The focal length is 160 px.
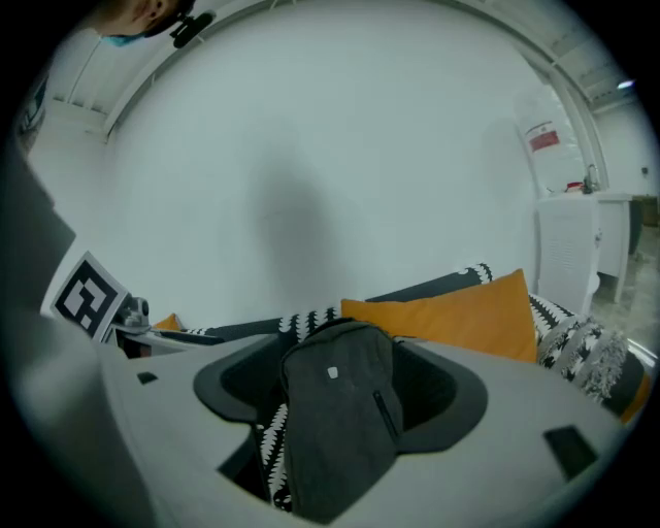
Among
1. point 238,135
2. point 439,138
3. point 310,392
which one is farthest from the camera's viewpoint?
point 238,135

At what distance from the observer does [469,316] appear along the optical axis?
278 millimetres

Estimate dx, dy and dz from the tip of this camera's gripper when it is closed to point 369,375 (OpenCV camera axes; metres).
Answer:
(0.079, 0.166, 0.150)

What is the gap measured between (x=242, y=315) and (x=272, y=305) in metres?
0.158

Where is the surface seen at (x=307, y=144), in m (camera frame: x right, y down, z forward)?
(-0.083, -0.399, 0.456)

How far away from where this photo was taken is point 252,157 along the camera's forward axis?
0.474 metres

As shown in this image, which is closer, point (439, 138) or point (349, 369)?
point (349, 369)

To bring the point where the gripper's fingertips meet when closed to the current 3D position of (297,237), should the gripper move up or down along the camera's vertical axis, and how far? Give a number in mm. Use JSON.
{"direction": "up", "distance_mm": 134}

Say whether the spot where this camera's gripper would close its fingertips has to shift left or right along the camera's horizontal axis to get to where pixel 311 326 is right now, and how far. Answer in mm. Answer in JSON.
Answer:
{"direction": "left", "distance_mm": 61}

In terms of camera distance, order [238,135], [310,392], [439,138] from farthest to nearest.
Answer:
[238,135]
[439,138]
[310,392]

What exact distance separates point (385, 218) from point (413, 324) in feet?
1.070

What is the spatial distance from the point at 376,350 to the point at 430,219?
1.453ft

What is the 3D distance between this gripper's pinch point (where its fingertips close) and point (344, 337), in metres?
0.259

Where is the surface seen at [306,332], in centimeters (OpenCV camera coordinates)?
(-8.6, 23.8, 49.5)

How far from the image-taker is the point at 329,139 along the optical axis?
1.472ft

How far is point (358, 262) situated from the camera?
510 mm

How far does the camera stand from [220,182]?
496 millimetres

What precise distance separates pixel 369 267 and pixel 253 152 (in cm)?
59.6

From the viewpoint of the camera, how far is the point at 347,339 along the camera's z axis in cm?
32.8

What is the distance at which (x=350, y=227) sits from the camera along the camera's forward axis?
0.494 m

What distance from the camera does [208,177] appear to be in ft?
1.626

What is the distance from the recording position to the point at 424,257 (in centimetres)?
49.0

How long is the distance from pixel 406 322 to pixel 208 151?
945mm

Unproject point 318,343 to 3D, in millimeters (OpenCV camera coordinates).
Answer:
(-33, 194, 343)

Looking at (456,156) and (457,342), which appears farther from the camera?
(456,156)

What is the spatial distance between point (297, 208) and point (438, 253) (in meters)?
0.508

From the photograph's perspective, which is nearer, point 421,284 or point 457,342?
point 457,342
